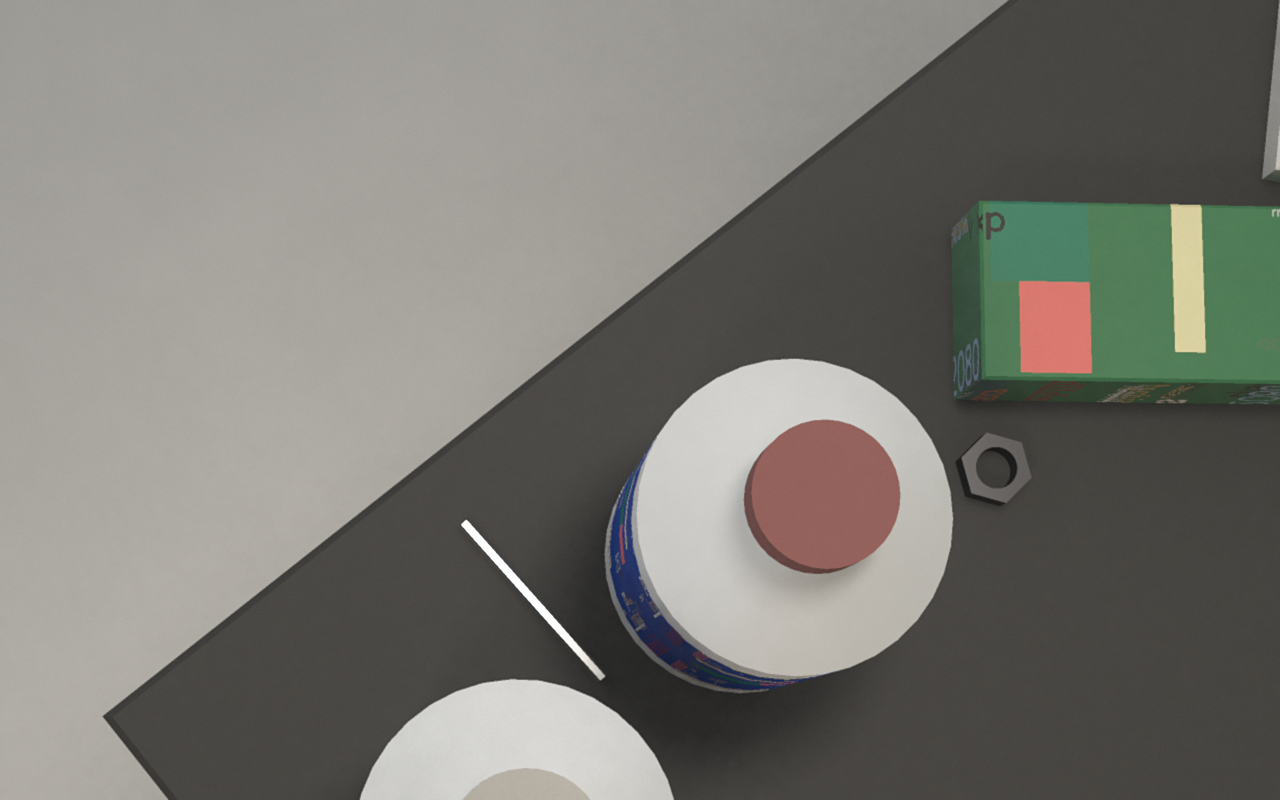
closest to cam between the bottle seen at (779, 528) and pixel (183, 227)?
bottle seen at (779, 528)
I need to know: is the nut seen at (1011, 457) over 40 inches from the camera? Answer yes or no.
No
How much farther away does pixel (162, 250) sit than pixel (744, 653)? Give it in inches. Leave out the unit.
40.1
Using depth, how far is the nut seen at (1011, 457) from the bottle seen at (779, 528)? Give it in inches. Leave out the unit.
6.3
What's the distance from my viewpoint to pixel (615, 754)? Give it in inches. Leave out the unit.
21.0
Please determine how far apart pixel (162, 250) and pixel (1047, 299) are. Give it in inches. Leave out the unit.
39.8
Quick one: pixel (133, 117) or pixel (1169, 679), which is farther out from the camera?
pixel (133, 117)
